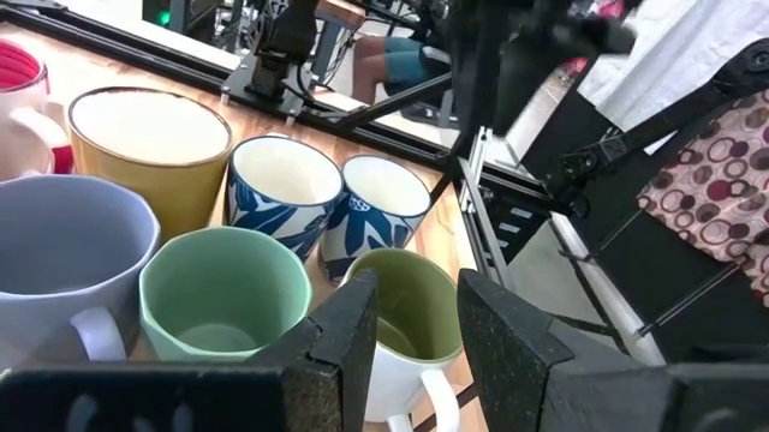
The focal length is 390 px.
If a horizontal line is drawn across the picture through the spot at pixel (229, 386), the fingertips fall above it.
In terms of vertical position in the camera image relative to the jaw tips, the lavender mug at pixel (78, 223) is further up.
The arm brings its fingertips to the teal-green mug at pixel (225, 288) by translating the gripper 12 centimeters to the left, 8 centimeters down and 14 centimeters forward.
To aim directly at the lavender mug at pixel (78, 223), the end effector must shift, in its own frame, down.
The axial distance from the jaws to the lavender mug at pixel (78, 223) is 13 centimeters.
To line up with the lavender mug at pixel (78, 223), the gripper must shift left.
